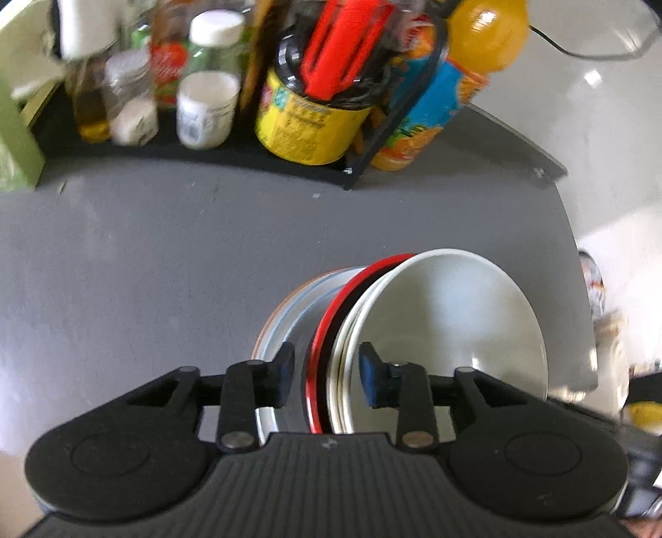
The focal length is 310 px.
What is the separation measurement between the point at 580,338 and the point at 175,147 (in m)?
0.700

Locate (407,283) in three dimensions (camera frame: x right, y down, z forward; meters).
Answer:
(0.047, 0.004, 0.176)

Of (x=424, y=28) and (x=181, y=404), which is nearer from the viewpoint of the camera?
(x=181, y=404)

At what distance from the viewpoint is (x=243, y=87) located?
234mm

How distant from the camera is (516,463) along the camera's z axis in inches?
1.80

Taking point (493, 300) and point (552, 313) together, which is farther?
point (552, 313)

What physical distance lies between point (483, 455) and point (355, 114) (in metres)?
0.247

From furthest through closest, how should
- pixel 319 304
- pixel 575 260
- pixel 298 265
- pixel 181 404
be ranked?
pixel 575 260
pixel 298 265
pixel 319 304
pixel 181 404

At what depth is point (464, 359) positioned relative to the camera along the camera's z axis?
19.7 centimetres

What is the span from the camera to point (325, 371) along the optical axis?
138 millimetres

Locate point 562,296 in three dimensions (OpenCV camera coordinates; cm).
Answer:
(42.5, 3.7, 43.7)

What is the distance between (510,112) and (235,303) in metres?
0.545

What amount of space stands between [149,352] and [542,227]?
623mm

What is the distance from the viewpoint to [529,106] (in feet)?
1.313

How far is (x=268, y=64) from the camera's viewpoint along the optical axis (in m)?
0.220

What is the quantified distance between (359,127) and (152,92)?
19.3 centimetres

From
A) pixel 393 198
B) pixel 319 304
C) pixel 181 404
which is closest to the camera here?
pixel 181 404

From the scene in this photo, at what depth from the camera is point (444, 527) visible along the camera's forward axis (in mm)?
35

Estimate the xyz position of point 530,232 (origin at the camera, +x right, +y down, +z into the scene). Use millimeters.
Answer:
(351, -75, 445)

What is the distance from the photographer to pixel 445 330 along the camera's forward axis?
19.8 cm

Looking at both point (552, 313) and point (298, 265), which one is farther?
point (552, 313)

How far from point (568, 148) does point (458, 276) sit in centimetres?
61.5

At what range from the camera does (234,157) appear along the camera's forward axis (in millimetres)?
266
